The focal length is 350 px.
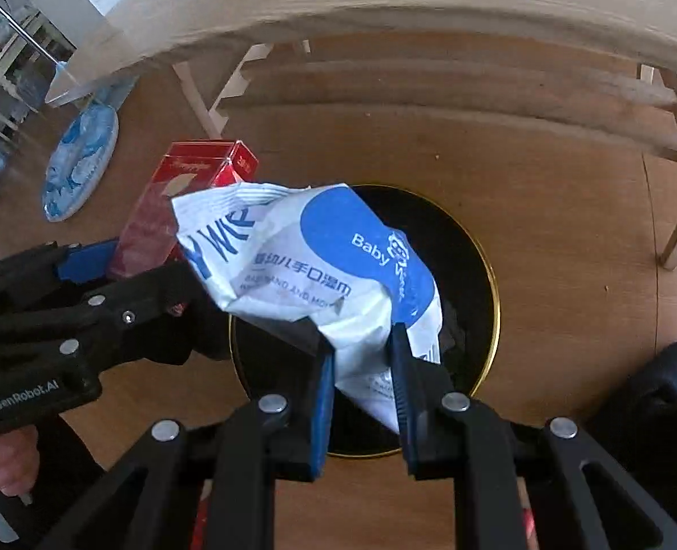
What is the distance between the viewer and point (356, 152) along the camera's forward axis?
65.0 cm

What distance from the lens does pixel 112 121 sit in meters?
0.986

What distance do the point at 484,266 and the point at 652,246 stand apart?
1.437 feet

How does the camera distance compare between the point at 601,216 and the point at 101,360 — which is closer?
the point at 101,360

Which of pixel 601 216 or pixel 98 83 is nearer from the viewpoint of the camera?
pixel 98 83

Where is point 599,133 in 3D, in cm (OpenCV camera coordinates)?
(28.9, -15.5, 28.6)

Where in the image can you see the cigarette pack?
[191, 186]

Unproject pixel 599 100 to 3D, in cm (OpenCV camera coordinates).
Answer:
(53.2, -35.2, 50.1)

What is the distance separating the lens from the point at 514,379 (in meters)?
0.455

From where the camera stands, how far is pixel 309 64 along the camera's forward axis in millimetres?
450

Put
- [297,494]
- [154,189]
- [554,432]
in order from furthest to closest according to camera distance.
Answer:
[297,494] → [154,189] → [554,432]

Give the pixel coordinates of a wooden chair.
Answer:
(419, 79)

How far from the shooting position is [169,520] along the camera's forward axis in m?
0.048

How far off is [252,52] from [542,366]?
704 millimetres

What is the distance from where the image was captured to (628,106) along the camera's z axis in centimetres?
48.0

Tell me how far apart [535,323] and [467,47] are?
477 mm

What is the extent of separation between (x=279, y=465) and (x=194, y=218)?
8.4cm

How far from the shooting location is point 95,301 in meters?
0.104

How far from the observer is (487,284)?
25.8 centimetres
